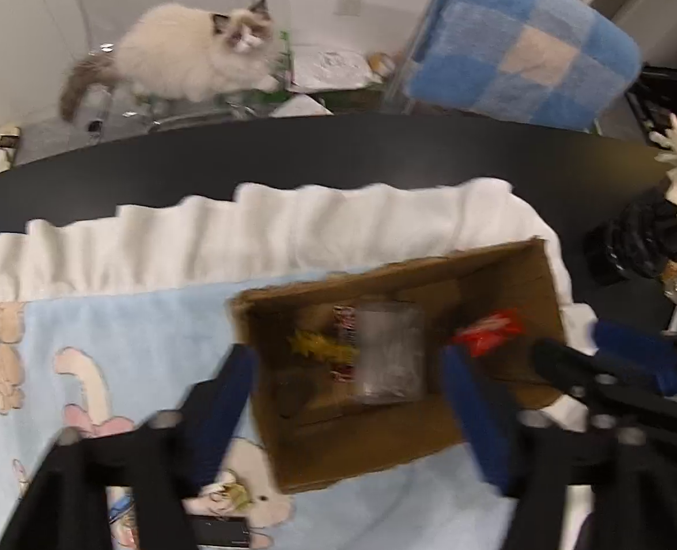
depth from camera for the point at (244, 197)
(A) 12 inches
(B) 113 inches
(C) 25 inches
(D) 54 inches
A
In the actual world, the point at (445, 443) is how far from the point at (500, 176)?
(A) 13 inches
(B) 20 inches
A
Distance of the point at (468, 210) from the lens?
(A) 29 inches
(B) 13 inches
B
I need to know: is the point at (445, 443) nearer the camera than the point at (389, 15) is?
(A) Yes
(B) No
A
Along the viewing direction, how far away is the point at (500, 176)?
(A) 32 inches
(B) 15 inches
B
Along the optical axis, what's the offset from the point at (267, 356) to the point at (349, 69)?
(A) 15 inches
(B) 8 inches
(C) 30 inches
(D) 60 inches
C
